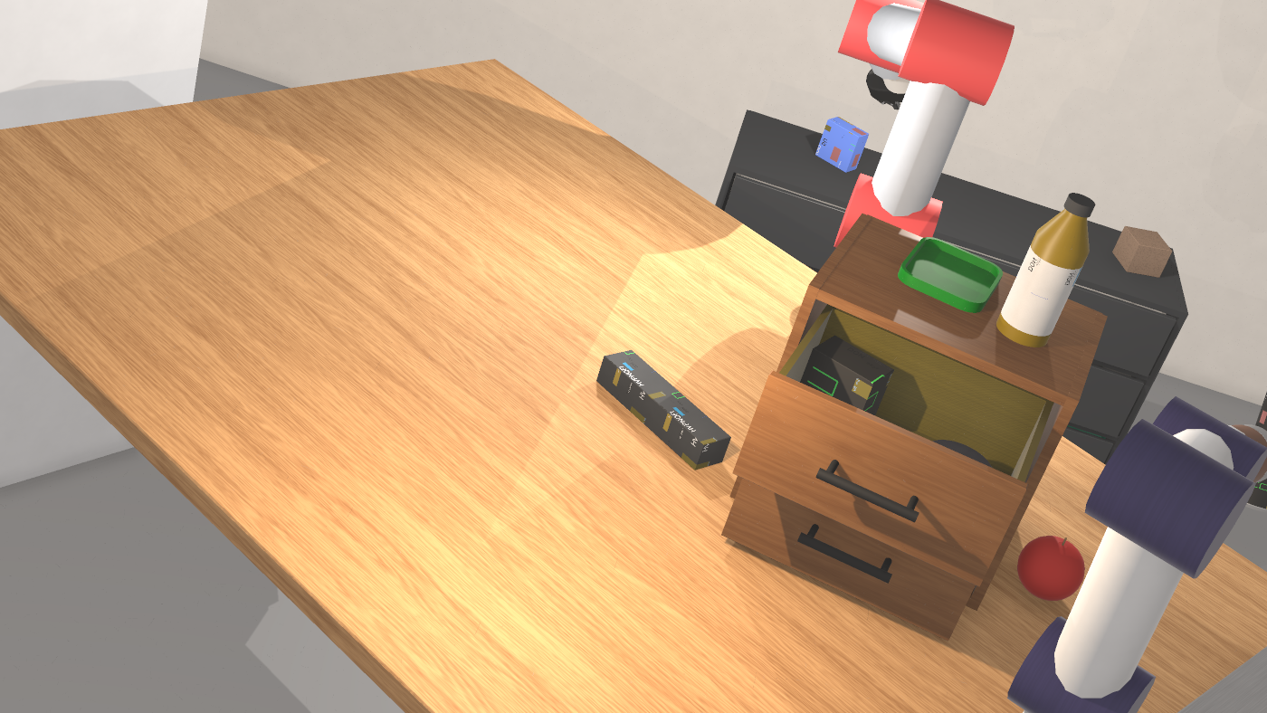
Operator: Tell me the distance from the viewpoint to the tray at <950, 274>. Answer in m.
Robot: 1.99
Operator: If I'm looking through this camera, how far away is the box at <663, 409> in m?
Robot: 2.08
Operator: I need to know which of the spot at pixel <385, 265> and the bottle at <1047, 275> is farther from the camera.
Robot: spot at pixel <385, 265>
